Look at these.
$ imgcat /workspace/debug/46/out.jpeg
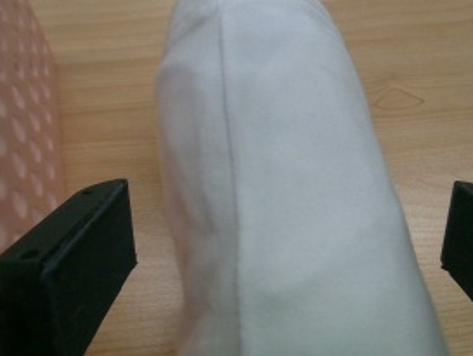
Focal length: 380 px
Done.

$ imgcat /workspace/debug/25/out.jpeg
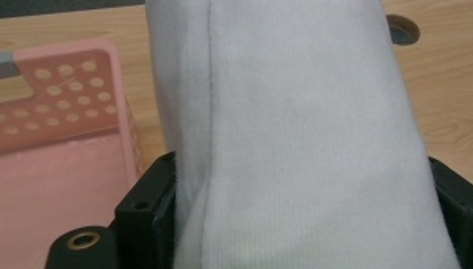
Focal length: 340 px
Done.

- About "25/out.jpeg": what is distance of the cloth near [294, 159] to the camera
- Roughly 0.057 m from the viewpoint.
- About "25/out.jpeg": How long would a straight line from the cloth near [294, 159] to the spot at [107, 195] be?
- Close to 0.246 m.
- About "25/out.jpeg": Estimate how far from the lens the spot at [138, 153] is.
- Looks like 0.250 m.
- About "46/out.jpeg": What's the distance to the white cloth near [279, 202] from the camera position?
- I'd say 0.093 m.
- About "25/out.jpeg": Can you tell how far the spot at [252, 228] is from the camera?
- Approximately 0.053 m.
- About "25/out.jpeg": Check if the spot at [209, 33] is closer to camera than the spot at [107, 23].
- Yes.
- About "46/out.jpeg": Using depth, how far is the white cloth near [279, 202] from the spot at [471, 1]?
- Roughly 0.278 m in a straight line.
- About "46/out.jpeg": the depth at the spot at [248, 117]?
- The depth is 0.108 m.
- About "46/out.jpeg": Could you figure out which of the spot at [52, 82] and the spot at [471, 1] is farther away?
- The spot at [471, 1] lies farther out.
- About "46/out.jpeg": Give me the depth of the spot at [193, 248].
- I'd say 0.107 m.
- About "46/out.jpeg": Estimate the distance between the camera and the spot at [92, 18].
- It's about 0.245 m away.
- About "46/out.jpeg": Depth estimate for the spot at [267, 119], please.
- That's 0.107 m.
